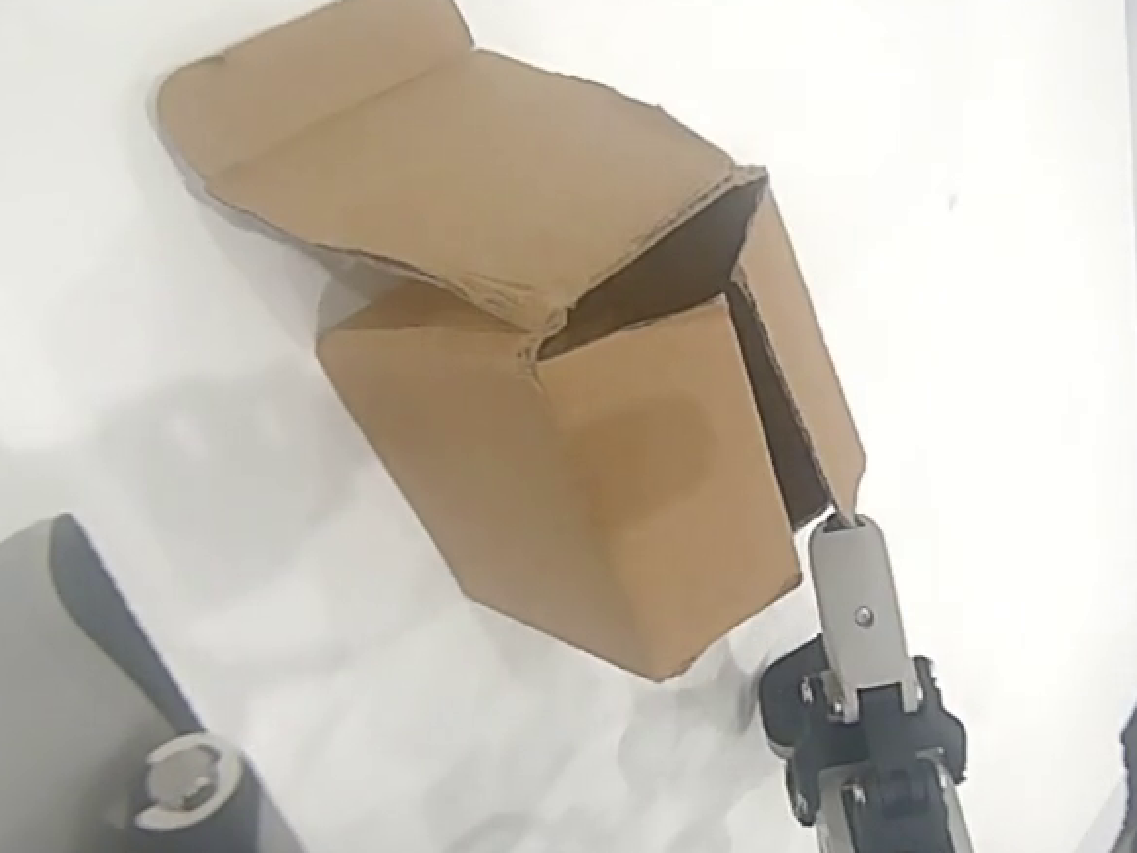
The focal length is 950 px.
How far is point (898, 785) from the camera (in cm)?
25.4
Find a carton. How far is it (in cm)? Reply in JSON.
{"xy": [591, 369], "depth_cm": 17.1}
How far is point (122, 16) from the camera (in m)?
0.176
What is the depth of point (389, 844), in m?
0.257
